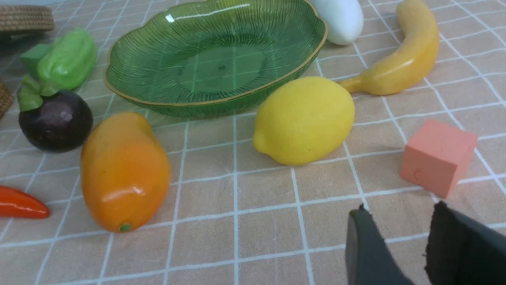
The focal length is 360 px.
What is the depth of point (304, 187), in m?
0.282
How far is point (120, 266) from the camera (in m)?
0.257
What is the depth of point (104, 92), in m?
0.432
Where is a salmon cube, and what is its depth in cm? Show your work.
Position in the image: (438, 156)
Endpoints: (422, 186), (451, 125)
Span in pixels = √((451 - 422)² + (186 - 125)²) = 68 px
Real span ≈ 4.8 cm
Distance = focal length × real span / span in pixels = 360 × 4.8 / 68 = 25.4 cm
